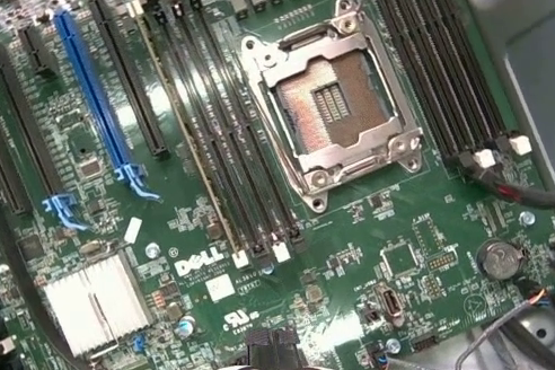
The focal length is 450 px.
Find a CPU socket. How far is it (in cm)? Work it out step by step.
Location: (338, 121)
Edge pixels: (300, 30), (363, 175)
Apparent size = √((363 - 300)² + (175 - 30)²) = 158 px
Real size ≈ 8.5 cm
Depth = focal length × real size / apparent size = 450 × 8.5 / 158 = 24.2 cm
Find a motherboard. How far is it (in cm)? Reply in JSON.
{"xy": [221, 141], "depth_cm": 24.2}
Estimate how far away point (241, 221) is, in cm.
23.8
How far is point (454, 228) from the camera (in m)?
0.24
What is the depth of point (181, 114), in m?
0.24
